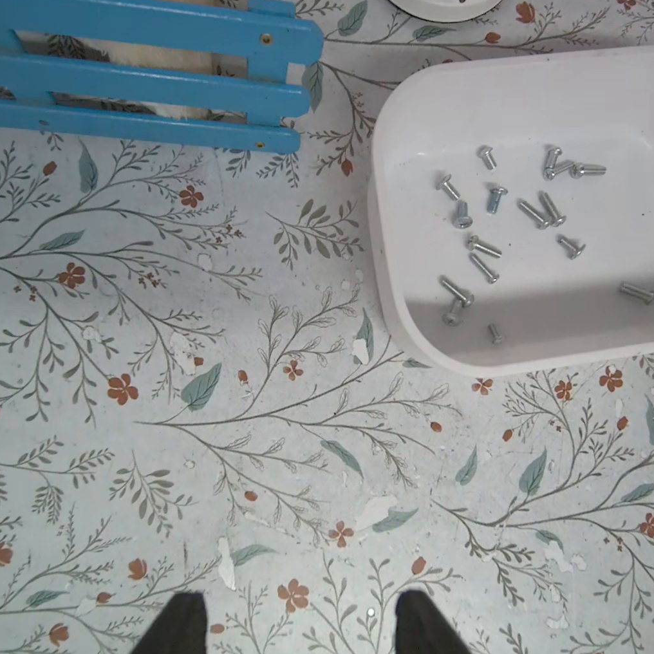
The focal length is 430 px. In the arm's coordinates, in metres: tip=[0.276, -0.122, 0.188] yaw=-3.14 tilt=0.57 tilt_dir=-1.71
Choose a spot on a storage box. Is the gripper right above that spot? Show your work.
Storage box: at (584, 61)
Where the gripper would land: (286, 482)
Offset right in the picture ≈ 0.164 m
Offset up in the picture ≈ 0.225 m
Picture right, in the arm's axes = (cos(yaw), sin(yaw)) = (cos(-3.14), sin(-3.14)) = (-1.000, -0.002)
Picture up, in the arm's axes = (-sin(yaw), cos(yaw)) = (0.002, -1.000)
Move = offset right × picture right + offset up × picture up = 0.164 × (-1.000, -0.002) + 0.225 × (0.002, -1.000) = (-0.164, -0.225) m
Target = tip + move = (0.276, -0.122) + (-0.164, -0.225) = (0.112, -0.347) m
Length of the move = √((-0.164)² + (-0.225)²) = 0.278 m
Lined up (within 0.02 m)? 0.278 ≥ 0.02, so no
